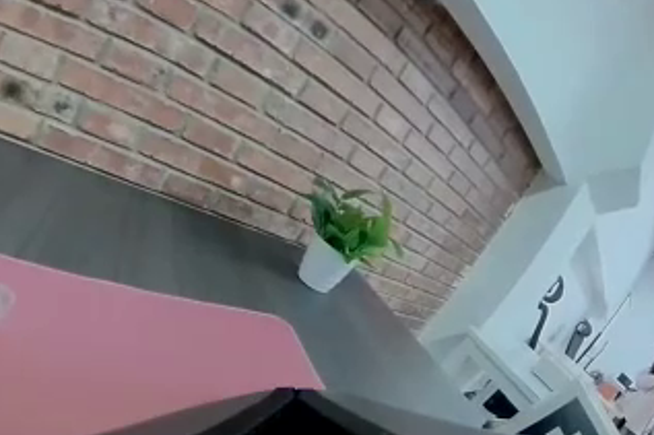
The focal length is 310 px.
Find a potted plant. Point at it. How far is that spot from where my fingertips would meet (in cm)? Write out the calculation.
Where the fingertips would meet: at (313, 385), depth ≈ 11.0 cm
Potted plant: at (351, 227), depth ≈ 59.1 cm
Ahead = object depth - fingertip depth = 59.1 - 11.0 = 48.1 cm
Right of the fingertips ≈ 10.7 cm
Down from the fingertips ≈ -8.3 cm
Total distance = √(ahead² + right² + down²) = √(48.1² + 10.7² + (-8.3)²) = 50.0 cm
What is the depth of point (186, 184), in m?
0.608
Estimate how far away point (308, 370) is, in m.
0.380
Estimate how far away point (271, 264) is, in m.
0.605
